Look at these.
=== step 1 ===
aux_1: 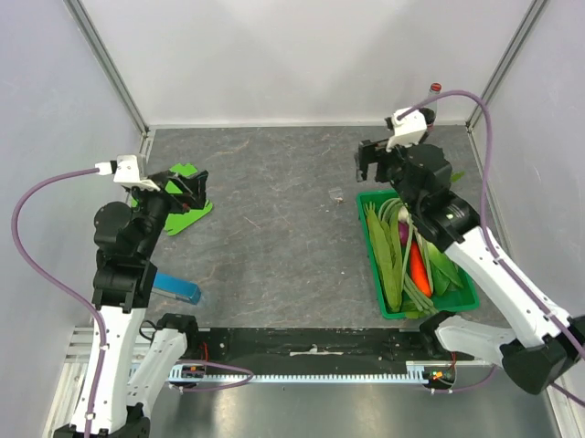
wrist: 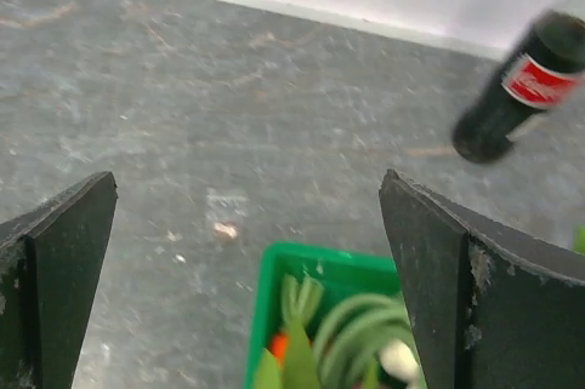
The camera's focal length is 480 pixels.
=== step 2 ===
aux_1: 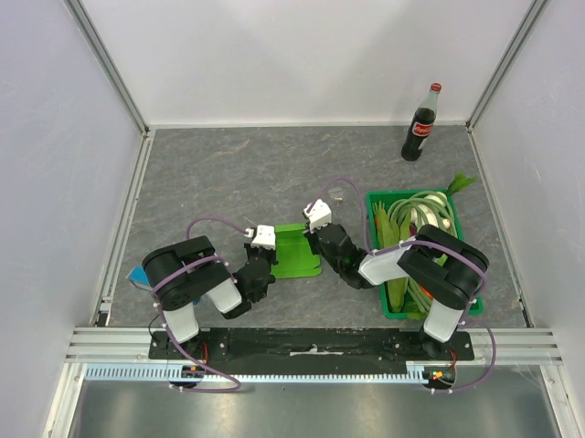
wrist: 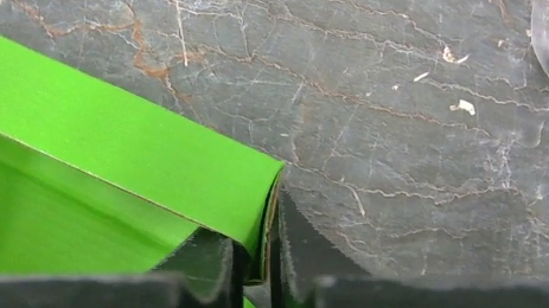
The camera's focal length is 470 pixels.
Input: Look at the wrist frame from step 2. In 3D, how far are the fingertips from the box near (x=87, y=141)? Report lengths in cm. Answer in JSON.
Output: {"value_cm": 6.2}
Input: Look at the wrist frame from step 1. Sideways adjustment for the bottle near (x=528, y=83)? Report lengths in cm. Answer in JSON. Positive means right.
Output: {"right_cm": 24.5}
